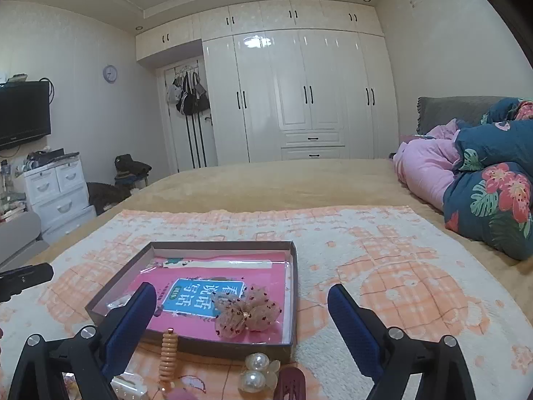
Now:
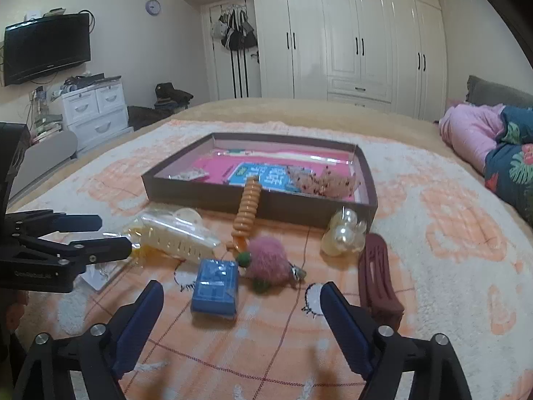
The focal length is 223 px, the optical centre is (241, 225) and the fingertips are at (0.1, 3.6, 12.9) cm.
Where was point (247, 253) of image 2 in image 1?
out of view
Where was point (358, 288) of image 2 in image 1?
out of view
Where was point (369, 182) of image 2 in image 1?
[296, 299]
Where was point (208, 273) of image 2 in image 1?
out of view
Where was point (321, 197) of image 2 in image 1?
[236, 338]
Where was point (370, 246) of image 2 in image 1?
[286, 381]
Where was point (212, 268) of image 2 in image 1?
out of view
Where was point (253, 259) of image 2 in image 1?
out of view
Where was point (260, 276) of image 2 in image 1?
out of view
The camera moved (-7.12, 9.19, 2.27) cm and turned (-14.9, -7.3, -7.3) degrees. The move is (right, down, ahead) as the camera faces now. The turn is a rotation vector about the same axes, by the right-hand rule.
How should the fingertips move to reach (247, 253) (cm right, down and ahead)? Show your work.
Match in image 1: out of view, so can't triangulate
Depth by eye ≈ 17.6 cm
Right of the camera = (x − centre x) × depth / focal length = (247 − 241) × 17.6 / 223 = 0.5 cm
Down from the camera = (y − centre y) × depth / focal length = (253 − 225) × 17.6 / 223 = 2.2 cm
Offset = (right, down, depth) − fingertips = (0.5, 2.2, 17.6) − (0.1, 3.6, 12.9) = (0.4, -1.4, 4.7) cm
Between the fingers? no
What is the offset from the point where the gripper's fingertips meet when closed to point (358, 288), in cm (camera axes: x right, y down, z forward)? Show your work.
Match in image 1: out of view, so can't triangulate
Depth by eye ≈ 16.2 cm
Right of the camera ≈ 9.7 cm
Down from the camera ≈ 5.3 cm
Offset = (right, down, depth) − fingertips = (9.7, 5.3, 16.2) − (0.1, 3.6, 12.9) = (9.6, 1.7, 3.3) cm
Between the fingers? no
